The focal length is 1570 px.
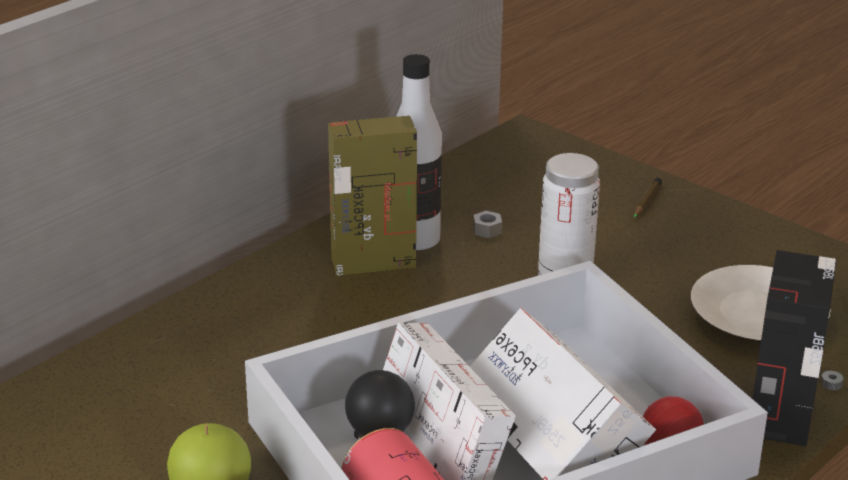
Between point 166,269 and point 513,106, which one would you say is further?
point 513,106

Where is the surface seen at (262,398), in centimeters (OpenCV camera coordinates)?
(-15.5, 15.2, 150.8)

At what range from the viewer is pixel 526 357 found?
4.932 ft

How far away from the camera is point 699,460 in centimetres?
145.2

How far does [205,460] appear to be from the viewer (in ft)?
4.66

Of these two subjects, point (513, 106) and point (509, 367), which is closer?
point (509, 367)

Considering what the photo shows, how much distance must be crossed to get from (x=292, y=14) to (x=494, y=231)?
0.35 m

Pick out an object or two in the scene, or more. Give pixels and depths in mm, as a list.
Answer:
- box (793,343): 1488 mm

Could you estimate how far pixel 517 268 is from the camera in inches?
71.59

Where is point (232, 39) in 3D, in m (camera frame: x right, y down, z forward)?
(-0.214, -0.224, 1.760)

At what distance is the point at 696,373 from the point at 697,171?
75.07 inches

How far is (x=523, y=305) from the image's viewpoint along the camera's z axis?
5.442 ft

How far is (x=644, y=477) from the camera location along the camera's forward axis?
1425 millimetres

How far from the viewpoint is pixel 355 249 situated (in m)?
1.79

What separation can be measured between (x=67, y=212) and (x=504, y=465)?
1.774 feet

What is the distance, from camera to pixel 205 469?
141.9cm

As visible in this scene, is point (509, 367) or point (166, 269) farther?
point (166, 269)

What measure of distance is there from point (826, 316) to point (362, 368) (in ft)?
1.50
